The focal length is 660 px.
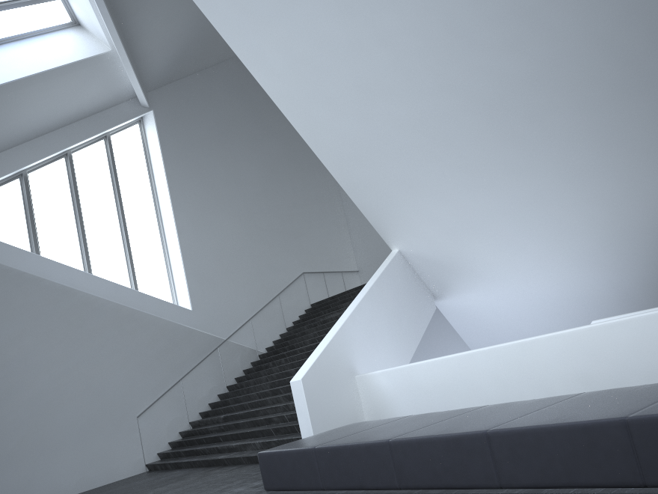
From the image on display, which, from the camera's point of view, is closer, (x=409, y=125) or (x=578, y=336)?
(x=578, y=336)

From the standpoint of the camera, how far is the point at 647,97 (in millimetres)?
8726

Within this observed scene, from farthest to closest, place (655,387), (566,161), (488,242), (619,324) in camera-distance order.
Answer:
(488,242), (566,161), (619,324), (655,387)

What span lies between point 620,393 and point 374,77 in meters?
7.05

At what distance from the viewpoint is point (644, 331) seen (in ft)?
25.7

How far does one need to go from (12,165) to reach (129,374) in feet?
18.0

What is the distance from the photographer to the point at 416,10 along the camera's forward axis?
9.29 metres

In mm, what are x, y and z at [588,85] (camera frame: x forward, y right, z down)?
(9018, 3546, -2205)

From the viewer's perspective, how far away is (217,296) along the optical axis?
745 inches

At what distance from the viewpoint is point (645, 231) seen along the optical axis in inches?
437

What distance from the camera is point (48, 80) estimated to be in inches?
577

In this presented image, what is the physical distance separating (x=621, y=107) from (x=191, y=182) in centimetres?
1314

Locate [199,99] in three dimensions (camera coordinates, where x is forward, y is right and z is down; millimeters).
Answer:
(20797, -4035, -4571)

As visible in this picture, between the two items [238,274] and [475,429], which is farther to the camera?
[238,274]

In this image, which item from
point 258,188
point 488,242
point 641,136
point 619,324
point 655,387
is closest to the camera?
point 655,387

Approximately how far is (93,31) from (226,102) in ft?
21.2

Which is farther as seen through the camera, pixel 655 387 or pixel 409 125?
pixel 409 125

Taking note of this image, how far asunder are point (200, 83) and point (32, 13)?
22.9 ft

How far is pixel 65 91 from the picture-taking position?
1551cm

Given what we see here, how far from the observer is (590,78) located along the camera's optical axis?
29.2ft

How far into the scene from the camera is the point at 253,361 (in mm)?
19050

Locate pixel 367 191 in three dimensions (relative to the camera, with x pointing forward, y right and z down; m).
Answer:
(14.25, 0.83, -1.18)

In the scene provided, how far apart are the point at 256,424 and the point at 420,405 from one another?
166 inches
